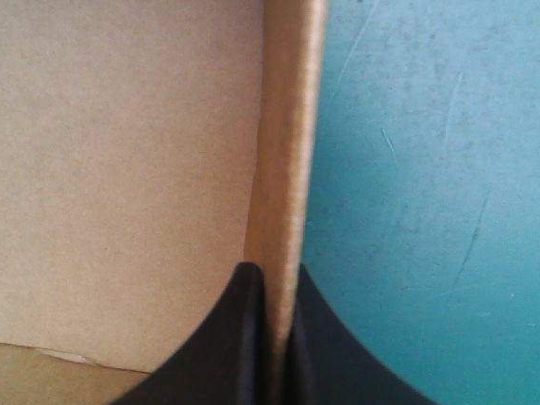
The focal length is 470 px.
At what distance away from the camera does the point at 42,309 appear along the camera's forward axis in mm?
207

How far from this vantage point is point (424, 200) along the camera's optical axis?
194 millimetres

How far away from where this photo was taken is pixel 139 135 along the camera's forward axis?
0.183 meters

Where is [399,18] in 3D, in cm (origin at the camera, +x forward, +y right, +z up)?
(17.5, 4.9, 7.0)

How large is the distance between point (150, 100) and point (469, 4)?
12.6 centimetres

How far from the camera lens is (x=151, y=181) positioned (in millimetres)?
188

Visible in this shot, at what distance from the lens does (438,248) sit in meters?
0.199

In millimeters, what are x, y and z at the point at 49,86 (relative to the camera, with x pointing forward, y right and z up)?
(181, -86, 45)

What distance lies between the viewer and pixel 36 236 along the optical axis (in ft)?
0.650

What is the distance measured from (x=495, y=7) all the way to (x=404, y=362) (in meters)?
0.152

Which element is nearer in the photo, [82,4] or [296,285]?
[296,285]

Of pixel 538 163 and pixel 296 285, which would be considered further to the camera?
pixel 538 163

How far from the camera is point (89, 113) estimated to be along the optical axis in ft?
0.598

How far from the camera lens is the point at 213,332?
8.6cm

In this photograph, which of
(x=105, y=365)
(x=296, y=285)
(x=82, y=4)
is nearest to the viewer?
(x=296, y=285)

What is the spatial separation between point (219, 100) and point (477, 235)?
119 millimetres

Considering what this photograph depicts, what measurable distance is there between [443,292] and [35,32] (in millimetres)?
196

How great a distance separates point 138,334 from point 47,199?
0.227 ft

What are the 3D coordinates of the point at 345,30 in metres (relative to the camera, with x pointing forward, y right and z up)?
(0.178, 0.029, 0.067)

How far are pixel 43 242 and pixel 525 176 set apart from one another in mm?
199

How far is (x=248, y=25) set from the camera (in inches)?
6.78

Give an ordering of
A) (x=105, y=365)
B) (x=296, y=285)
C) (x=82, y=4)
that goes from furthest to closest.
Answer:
1. (x=105, y=365)
2. (x=82, y=4)
3. (x=296, y=285)

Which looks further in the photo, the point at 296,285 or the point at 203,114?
the point at 203,114
